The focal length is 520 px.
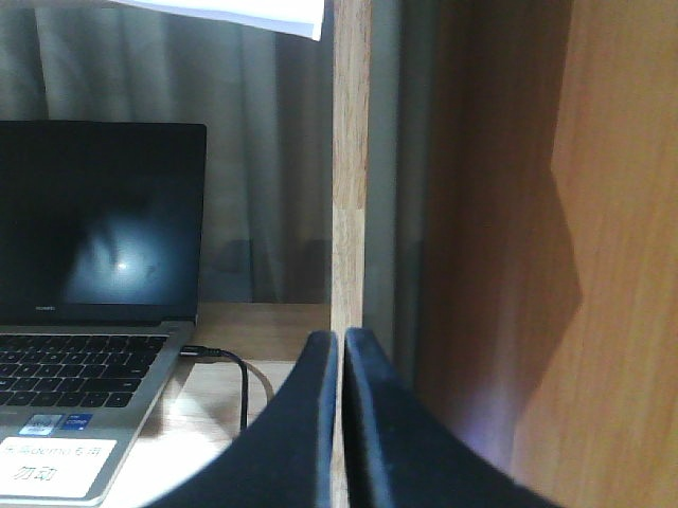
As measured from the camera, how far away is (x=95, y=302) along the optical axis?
54.3 cm

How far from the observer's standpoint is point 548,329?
38.8cm

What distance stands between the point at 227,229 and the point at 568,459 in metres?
0.460

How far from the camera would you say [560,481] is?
0.398 m

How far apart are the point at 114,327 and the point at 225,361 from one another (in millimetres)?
124

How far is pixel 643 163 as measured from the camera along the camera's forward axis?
0.291 metres

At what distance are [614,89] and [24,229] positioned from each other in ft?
1.809

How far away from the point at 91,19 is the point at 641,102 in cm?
57.8

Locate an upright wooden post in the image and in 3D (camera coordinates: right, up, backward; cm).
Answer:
(350, 159), at (0.5, 4.0, -27.2)

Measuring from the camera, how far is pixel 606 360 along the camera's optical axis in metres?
0.324

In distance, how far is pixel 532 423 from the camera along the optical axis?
0.430 metres

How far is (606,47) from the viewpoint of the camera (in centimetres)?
32.0

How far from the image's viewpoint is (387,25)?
629 millimetres

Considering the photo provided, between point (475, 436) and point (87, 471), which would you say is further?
point (475, 436)

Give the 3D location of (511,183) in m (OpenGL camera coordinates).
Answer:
(0.141, 0.044, -0.434)

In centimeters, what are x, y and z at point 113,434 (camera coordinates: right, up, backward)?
(-16.4, -14.4, -38.1)

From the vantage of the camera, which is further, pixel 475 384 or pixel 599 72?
pixel 475 384

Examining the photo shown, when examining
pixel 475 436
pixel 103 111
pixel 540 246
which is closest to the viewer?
pixel 540 246
